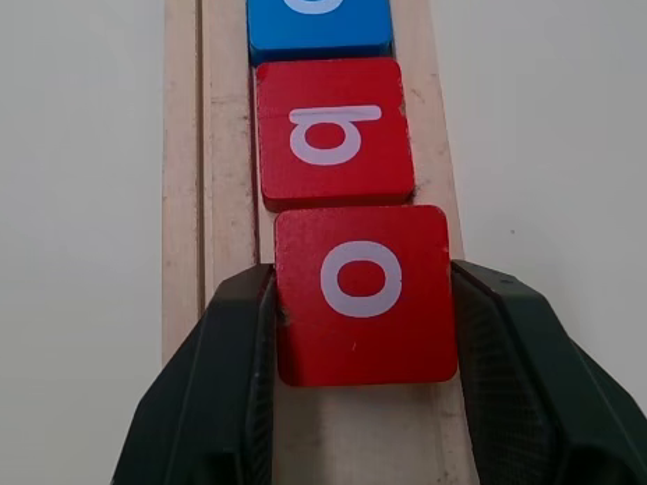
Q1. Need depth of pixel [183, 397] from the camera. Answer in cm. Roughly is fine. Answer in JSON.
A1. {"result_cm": 6}

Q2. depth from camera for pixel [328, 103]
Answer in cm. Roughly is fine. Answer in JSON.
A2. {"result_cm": 11}

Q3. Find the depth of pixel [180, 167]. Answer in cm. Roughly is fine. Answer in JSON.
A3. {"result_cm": 11}

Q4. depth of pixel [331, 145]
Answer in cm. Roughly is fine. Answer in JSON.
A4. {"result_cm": 10}

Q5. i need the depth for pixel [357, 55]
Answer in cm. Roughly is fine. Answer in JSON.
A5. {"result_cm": 11}

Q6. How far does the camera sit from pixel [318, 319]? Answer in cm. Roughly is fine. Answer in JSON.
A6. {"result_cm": 9}

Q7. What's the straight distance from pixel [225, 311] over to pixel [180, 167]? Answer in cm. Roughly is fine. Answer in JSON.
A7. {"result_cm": 4}

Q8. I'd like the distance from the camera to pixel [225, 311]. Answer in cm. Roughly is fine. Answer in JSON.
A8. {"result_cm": 8}

